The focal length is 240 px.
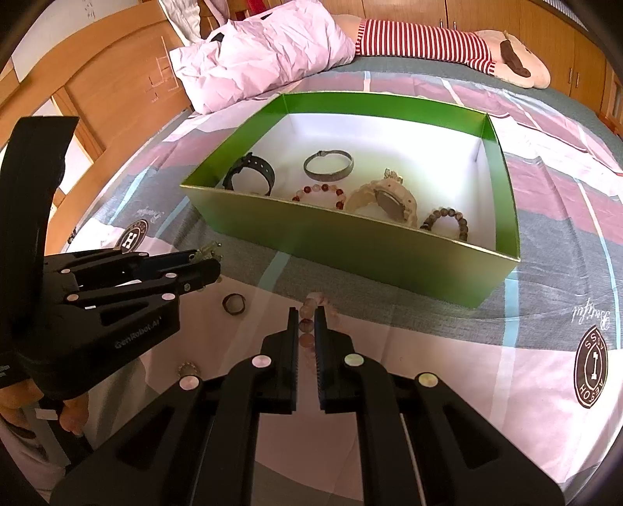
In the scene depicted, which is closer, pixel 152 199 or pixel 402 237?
pixel 402 237

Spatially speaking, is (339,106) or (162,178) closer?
(339,106)

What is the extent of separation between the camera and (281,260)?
8.43 inches

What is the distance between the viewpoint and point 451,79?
0.41 m

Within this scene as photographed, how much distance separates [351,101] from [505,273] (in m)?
0.26

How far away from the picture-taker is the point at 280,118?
29.9 cm

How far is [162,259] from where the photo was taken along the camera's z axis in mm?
148

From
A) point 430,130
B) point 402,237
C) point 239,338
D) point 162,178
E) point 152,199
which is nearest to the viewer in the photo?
point 402,237

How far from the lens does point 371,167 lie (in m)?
0.26

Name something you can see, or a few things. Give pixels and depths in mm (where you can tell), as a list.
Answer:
- dark bead bracelet (446, 221)
- pink bead bracelet (307, 323)
- dark ring (233, 303)
- green box (350, 248): 162 mm

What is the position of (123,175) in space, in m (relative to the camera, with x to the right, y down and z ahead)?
(-0.464, -0.199, 0.447)

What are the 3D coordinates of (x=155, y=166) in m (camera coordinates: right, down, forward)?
(-0.320, -0.184, 0.405)

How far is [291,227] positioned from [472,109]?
9.53 inches

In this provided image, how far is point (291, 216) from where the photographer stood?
162 millimetres

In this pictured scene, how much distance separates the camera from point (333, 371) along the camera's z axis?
7.4 cm

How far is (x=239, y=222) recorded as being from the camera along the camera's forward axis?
0.20 metres

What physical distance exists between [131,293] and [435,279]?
17.9 centimetres

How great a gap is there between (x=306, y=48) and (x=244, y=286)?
667 mm
